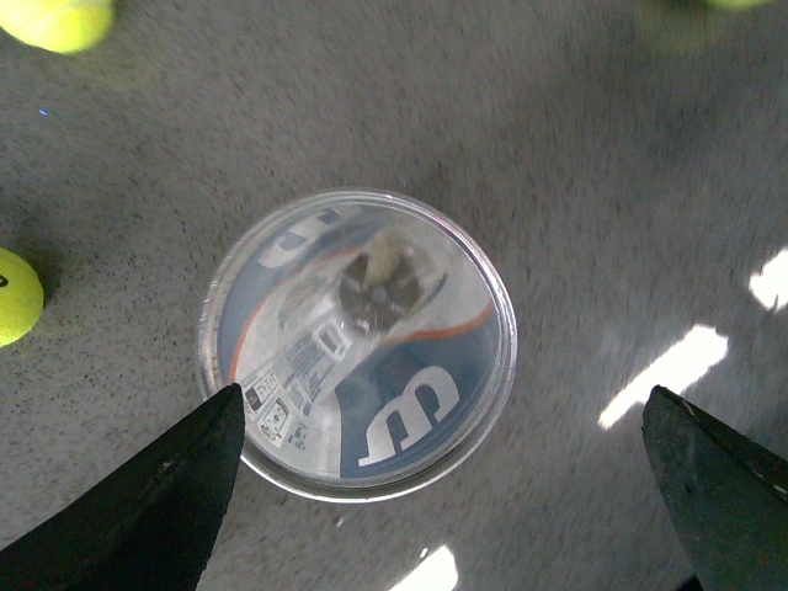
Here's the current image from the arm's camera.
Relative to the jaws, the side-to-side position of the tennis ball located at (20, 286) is 0.24 m left.
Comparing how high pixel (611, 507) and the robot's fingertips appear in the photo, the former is lower.
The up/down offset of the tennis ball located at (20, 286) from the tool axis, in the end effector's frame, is 0.07 m down.
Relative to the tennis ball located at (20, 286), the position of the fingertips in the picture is lower.
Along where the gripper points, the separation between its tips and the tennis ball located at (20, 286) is 0.18 m.
